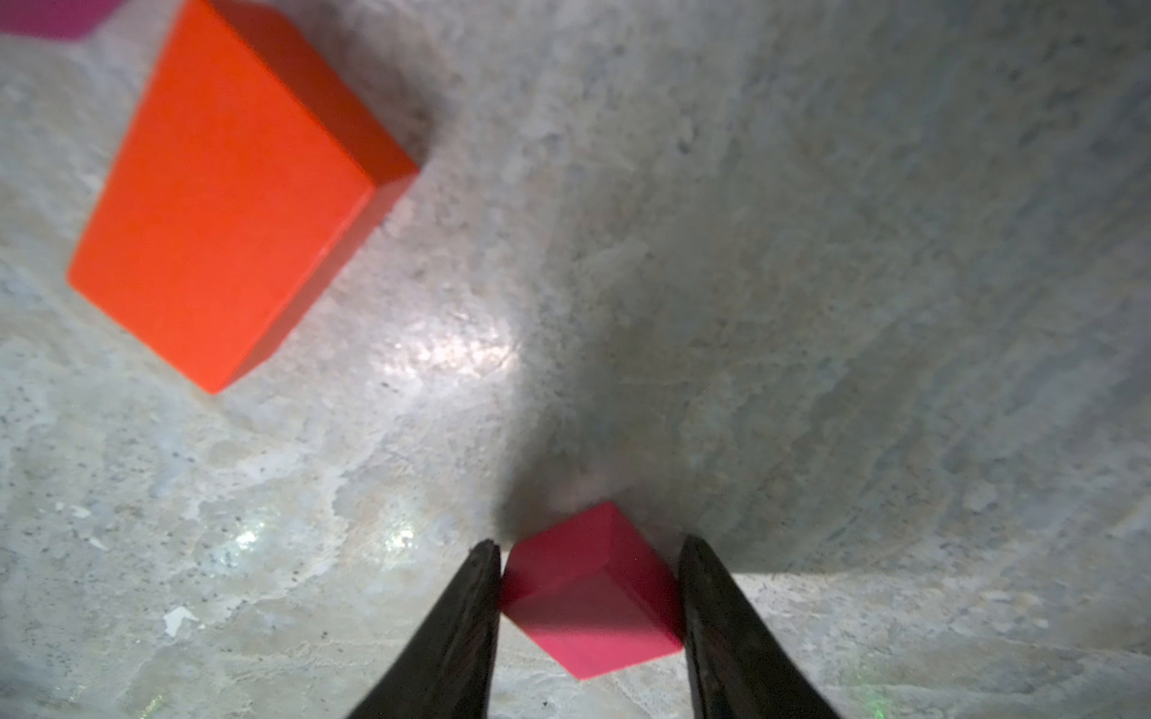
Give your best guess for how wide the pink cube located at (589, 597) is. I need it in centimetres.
3.5

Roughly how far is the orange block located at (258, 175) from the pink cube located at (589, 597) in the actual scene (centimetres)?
8.8

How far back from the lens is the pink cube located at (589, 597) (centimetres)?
8.4

